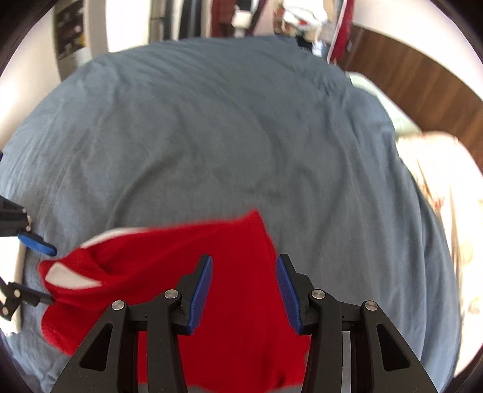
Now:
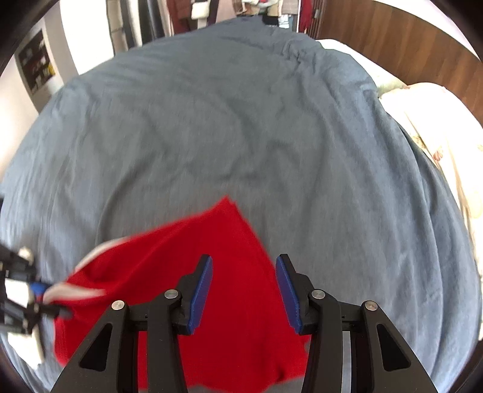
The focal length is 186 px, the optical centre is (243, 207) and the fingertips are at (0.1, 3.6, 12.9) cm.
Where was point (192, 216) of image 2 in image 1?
[216, 221]
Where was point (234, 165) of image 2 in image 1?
[260, 181]
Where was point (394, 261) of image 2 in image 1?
[387, 294]
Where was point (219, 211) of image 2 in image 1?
[246, 223]
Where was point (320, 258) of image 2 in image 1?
[325, 280]
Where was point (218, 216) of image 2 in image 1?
[244, 227]
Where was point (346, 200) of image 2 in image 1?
[355, 233]
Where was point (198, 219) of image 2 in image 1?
[224, 226]
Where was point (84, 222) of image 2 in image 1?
[96, 201]
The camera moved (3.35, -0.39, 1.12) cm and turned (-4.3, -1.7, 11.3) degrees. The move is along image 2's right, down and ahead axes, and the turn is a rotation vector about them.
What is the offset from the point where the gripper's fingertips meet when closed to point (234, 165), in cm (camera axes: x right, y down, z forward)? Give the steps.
In image 1: (260, 181)
Lens distortion: small
Corrected for the turn = (260, 181) rotated by (4.3, 1.7, -11.3) degrees = (259, 163)
Parallax in x = 259 - 234 = 25 px
Pixels from centre = 259 - 243 = 16 px
Depth = (focal length * move right - pixels from centre * move ahead) / parallax = (186 * 3.35 - 16 * 1.12) / 25 = (623.1 - 17.92) / 25 = 605.18 / 25 = 24.2 cm
Right of the camera = (x - centre x) * depth / focal length = (234 - 243) * 24.2 / 186 = -1.2 cm
Down from the camera = (y - centre y) * depth / focal length = (165 - 207) * 24.2 / 186 = -5.5 cm
From the fingertips = (right, down, depth) - fingertips = (-1.2, -5.5, 24.2) - (0.1, 3.6, 12.9) = (-1.3, -9.1, 11.3) cm
Between the fingers? no
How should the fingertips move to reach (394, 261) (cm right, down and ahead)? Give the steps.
In image 1: (387, 294)
Lens distortion: too large to triangulate
Depth ~ 16.5 cm
Right of the camera ~ 18.6 cm
Down from the camera ~ 6.7 cm
From the fingertips = (right, down, depth) - fingertips = (18.6, 6.7, 16.5) - (0.1, 3.6, 12.9) = (18.5, 3.1, 3.6) cm
Between the fingers? no
